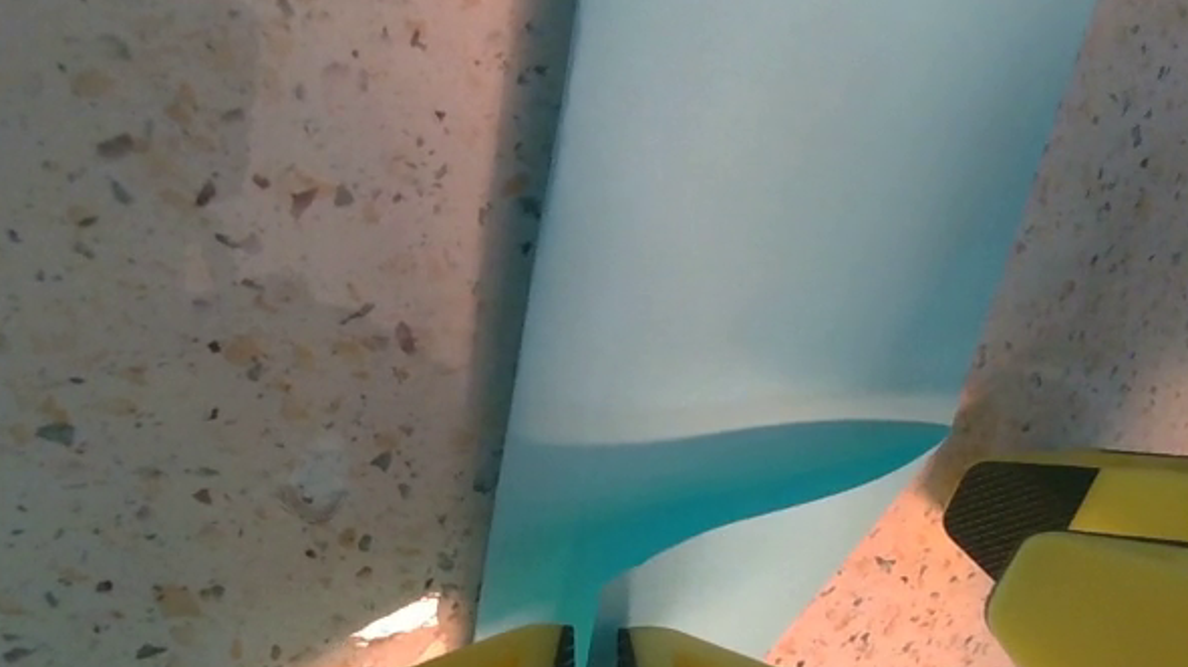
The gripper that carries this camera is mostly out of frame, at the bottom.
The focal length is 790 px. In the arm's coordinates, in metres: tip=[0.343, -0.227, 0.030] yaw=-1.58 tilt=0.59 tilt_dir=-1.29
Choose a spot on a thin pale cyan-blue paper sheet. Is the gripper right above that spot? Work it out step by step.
Thin pale cyan-blue paper sheet: pixel (816, 77)
Spot straight below the gripper: (531, 595)
Error right in the picture ≈ 0.045 m
Error up in the picture ≈ 0.066 m
Picture right, in the arm's axes = (cos(yaw), sin(yaw)) = (cos(-1.58), sin(-1.58)) = (-0.009, -1.000)
Picture up, in the arm's axes = (-sin(yaw), cos(yaw)) = (1.000, -0.009)
Move = error right * picture right + error up * picture up = 0.045 * (-0.009, -1.000) + 0.066 * (1.000, -0.009) = (0.066, -0.046) m
New position = tip + move = (0.343, -0.227) + (0.066, -0.046) = (0.409, -0.273) m
Length of the move = sqrt(0.066^2 + (-0.046)^2) = 0.080 m
Lined up (within 0.02 m)? 0.080 >= 0.02, so no
